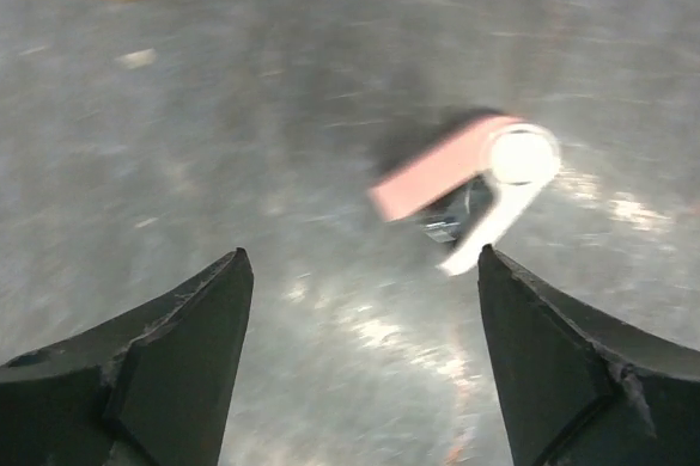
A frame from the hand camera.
How far should you strafe to line up with the stapler?
A. left 1.7 inches B. right 1.7 inches
Answer: B. right 1.7 inches
Would the stapler remain out ahead of the end effector after it moves 4.8 inches forward?
A. No B. Yes
Answer: A. No
